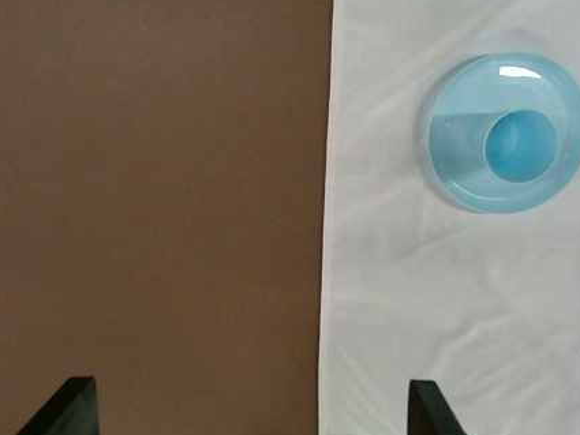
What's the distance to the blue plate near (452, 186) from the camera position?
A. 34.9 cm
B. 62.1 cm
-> B
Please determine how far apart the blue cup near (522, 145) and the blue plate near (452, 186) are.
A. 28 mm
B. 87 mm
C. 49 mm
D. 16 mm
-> B
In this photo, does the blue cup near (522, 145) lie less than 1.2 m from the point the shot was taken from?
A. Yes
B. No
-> A
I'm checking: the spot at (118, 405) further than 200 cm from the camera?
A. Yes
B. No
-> B
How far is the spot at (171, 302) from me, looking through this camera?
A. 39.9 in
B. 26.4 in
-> B
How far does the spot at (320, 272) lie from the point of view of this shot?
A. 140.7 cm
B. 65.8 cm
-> B
